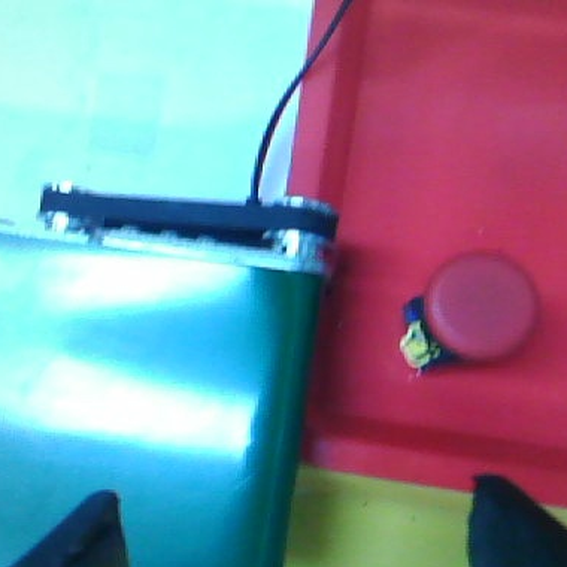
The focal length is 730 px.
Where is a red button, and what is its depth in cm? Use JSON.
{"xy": [482, 302], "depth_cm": 24.6}
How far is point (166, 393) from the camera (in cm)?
25.2
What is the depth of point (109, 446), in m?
0.251
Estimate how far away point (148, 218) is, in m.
0.274
